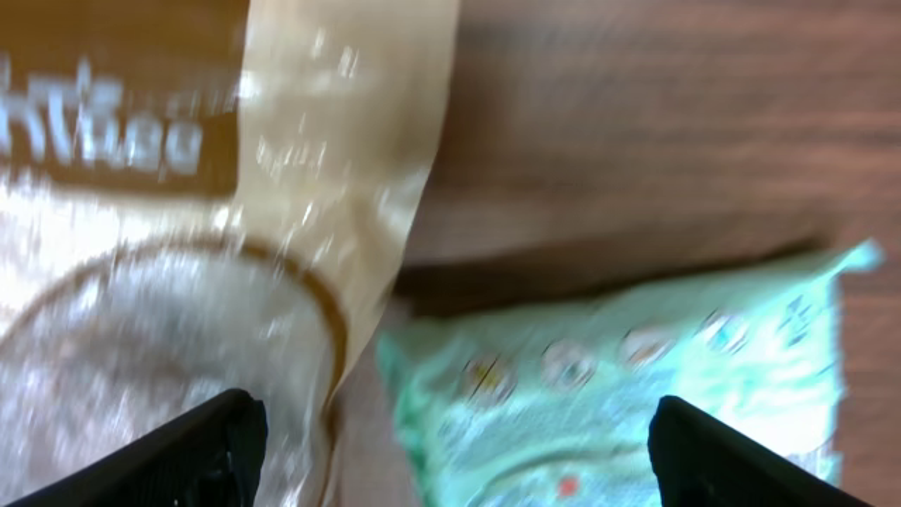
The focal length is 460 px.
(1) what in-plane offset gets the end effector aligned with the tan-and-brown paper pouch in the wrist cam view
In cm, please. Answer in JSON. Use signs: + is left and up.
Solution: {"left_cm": 5, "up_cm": 5}
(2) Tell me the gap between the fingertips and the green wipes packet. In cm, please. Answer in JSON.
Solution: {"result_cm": 3}
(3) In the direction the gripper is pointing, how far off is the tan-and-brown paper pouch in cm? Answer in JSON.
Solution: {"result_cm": 3}
